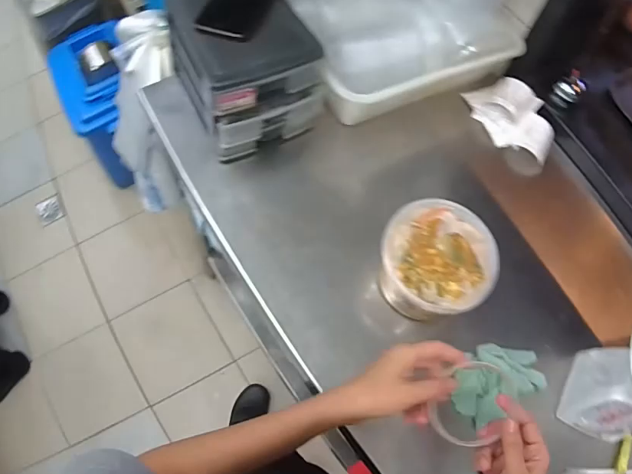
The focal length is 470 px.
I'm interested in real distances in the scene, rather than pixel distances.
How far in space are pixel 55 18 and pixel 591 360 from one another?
5.463 feet

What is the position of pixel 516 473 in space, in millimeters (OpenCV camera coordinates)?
(178, 218, 362)

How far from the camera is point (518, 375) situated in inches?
21.52

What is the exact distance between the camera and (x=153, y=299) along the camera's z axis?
1422mm

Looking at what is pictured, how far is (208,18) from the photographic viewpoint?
564 millimetres

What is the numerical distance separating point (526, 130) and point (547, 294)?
11.12 inches

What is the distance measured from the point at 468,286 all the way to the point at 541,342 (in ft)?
0.615

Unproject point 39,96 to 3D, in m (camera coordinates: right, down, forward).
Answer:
(-1.147, -0.562, 1.635)

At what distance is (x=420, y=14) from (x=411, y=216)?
1.106ft

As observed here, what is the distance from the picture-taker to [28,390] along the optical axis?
1.193 metres

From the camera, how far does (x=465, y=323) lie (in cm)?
63.7

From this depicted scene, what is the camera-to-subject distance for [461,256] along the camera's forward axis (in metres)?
0.568

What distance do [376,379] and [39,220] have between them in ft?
4.897

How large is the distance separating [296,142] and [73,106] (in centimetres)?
81.6

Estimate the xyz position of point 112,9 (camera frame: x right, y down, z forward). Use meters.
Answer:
(-0.806, -0.870, 1.559)

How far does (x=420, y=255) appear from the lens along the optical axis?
22.11 inches

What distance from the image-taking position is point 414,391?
410mm

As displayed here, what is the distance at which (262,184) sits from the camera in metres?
0.692
